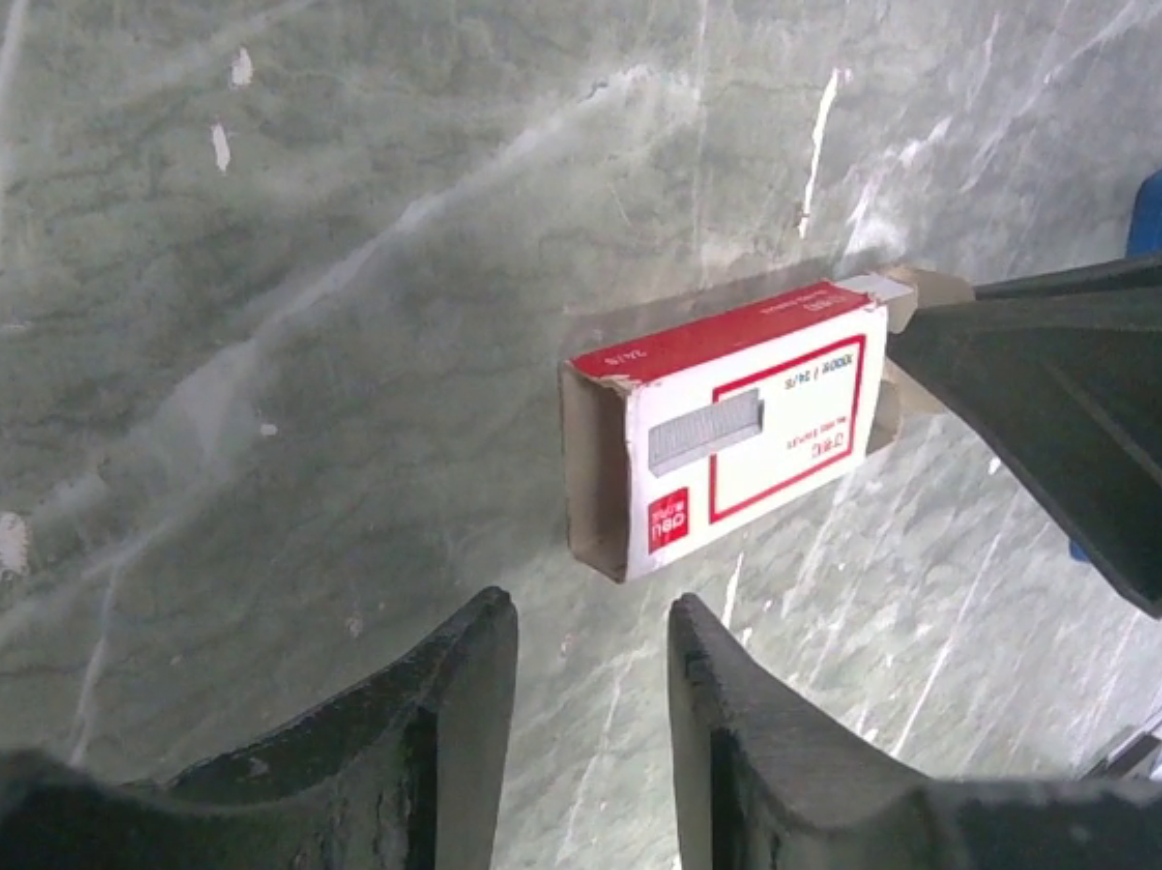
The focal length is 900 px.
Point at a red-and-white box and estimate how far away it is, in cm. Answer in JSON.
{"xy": [715, 413], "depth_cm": 15.5}
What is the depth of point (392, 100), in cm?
11.5
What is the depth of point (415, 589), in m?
0.146
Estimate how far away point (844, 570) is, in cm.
23.8
